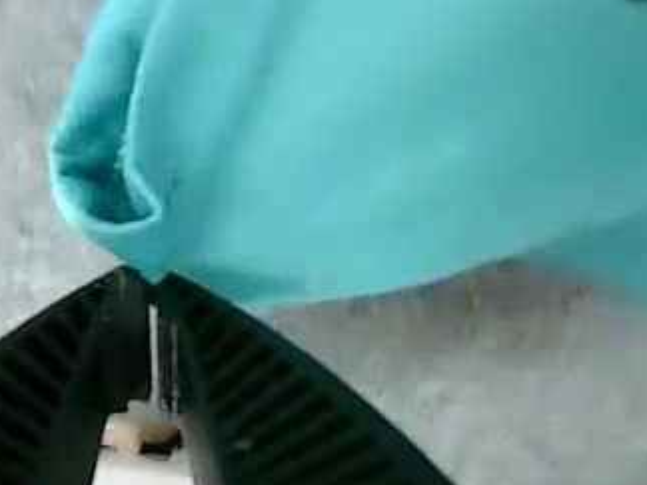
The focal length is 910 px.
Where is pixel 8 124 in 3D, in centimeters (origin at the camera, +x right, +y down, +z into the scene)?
(-6.8, -2.5, 18.9)

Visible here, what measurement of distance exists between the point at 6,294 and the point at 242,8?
4.46 inches

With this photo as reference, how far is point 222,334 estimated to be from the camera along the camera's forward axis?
11.9 centimetres

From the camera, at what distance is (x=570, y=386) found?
267 mm

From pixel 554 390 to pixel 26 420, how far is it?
0.194 metres

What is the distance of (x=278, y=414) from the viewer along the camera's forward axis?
103mm

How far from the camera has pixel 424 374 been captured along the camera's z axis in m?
0.251

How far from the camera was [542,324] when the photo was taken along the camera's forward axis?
247 millimetres

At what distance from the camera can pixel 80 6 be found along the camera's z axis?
174 mm

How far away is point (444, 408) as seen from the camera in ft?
0.875

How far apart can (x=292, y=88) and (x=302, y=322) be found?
0.083m

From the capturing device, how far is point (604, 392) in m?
0.269

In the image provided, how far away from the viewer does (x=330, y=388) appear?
0.108 meters

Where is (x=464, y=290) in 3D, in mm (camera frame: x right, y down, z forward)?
(34, 11, 234)

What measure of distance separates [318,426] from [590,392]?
18.4cm

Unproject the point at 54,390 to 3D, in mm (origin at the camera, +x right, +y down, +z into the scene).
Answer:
(-31, 17, 104)
